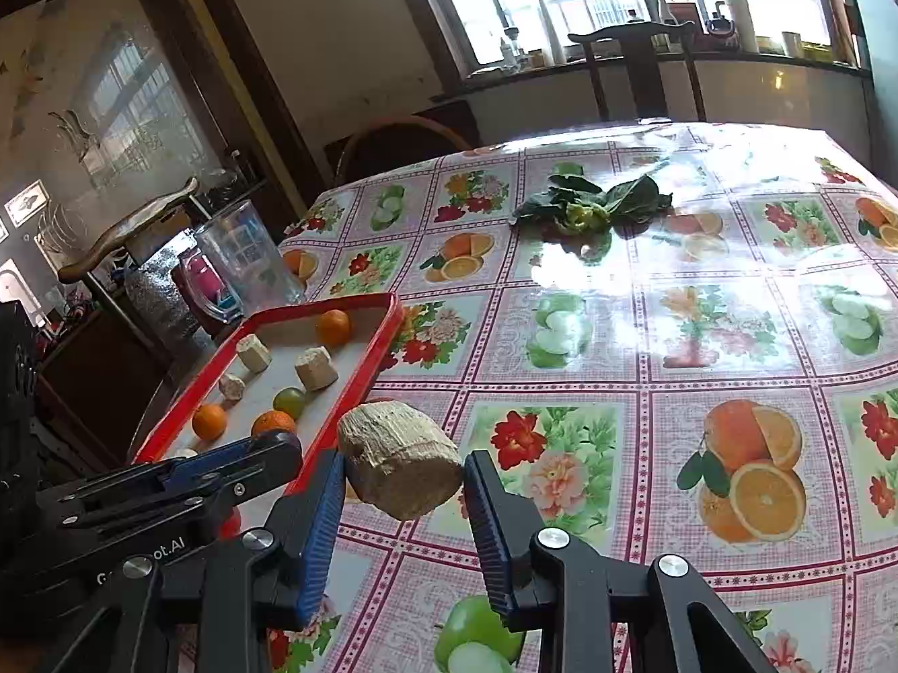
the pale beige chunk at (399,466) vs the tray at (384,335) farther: the tray
